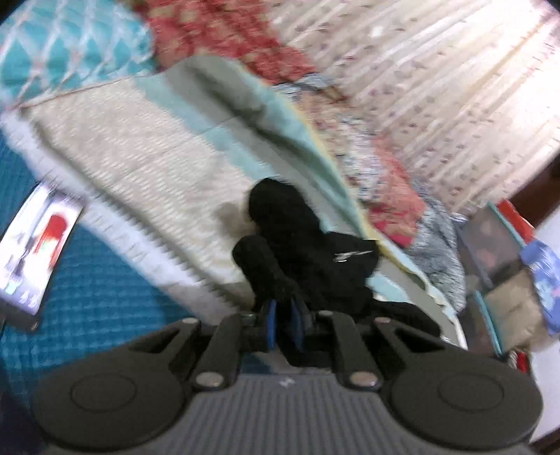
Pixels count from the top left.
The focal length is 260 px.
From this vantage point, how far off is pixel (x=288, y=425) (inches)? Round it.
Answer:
around 2 in
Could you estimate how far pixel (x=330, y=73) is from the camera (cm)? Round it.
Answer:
around 109 cm
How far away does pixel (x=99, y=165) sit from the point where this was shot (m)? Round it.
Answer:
around 0.27 m
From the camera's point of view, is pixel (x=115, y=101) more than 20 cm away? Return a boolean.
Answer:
true
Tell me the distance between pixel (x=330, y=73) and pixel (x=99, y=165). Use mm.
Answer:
around 1198 mm
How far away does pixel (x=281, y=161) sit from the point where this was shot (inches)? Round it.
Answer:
around 26 in
